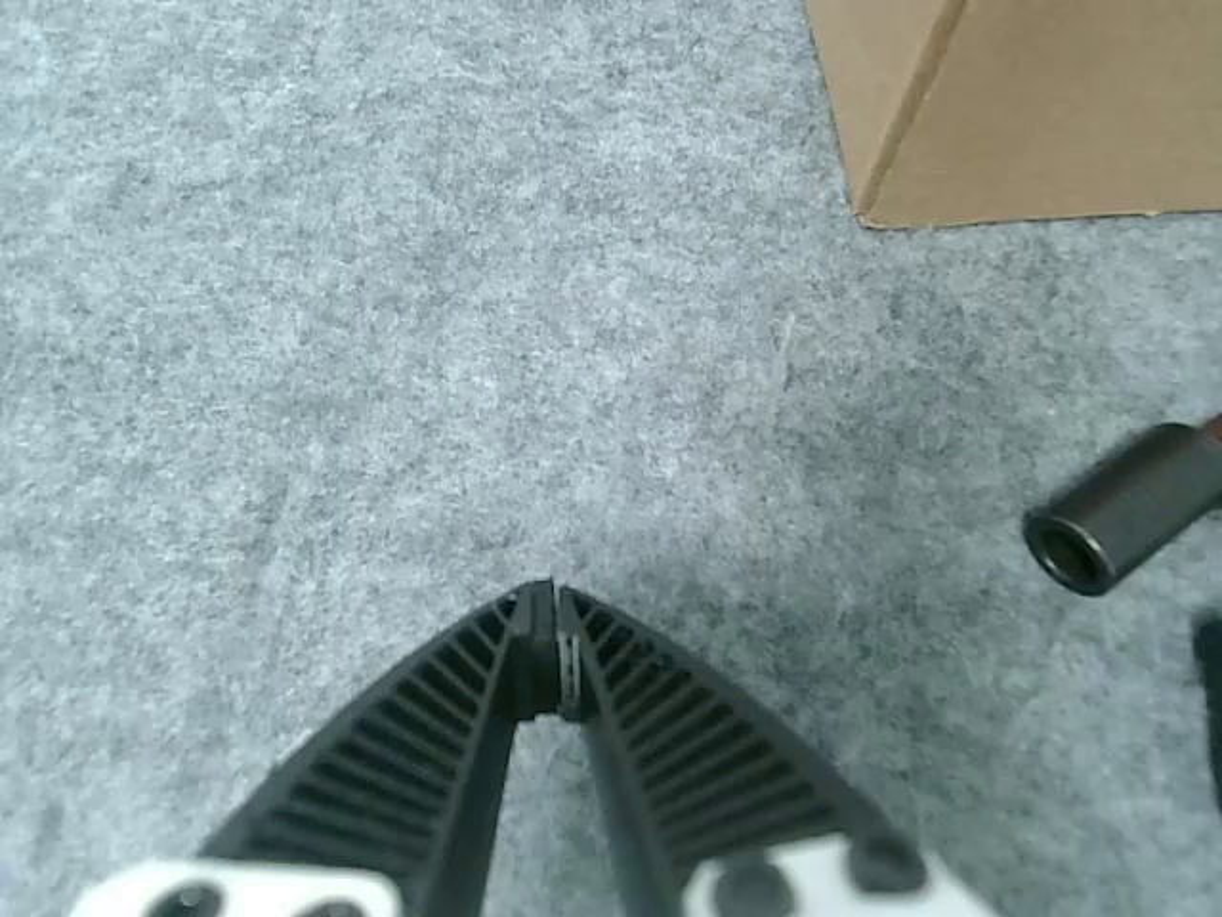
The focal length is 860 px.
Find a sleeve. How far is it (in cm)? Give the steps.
Pixel: (1127, 507)
Opposite edges: (1107, 457), (1167, 543)
Span in pixels = √((1167 - 1107)² + (543 - 457)²) = 105 px
Actual span ≈ 1.9 cm
Distance = focal length × actual span / span in pixels = 860 × 1.9 / 105 = 15.6 cm
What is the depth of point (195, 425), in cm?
17.3
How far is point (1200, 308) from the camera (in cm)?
18.8
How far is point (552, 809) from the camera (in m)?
0.149
